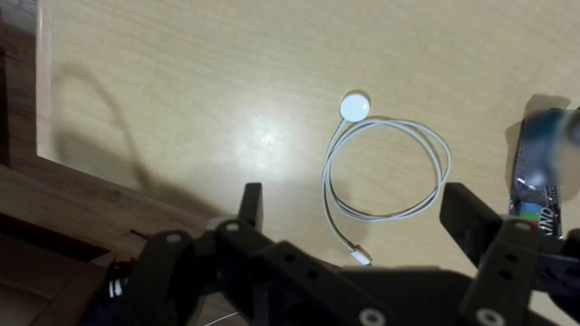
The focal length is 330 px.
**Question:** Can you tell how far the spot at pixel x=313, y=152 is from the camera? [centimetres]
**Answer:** 35 cm

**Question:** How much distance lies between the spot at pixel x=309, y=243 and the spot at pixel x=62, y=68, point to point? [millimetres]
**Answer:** 326 mm

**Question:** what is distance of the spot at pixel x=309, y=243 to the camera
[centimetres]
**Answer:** 41 cm

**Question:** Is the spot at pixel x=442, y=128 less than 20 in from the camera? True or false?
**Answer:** true

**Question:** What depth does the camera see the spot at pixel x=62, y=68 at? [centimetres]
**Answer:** 33 cm

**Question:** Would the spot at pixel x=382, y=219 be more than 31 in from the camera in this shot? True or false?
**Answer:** false

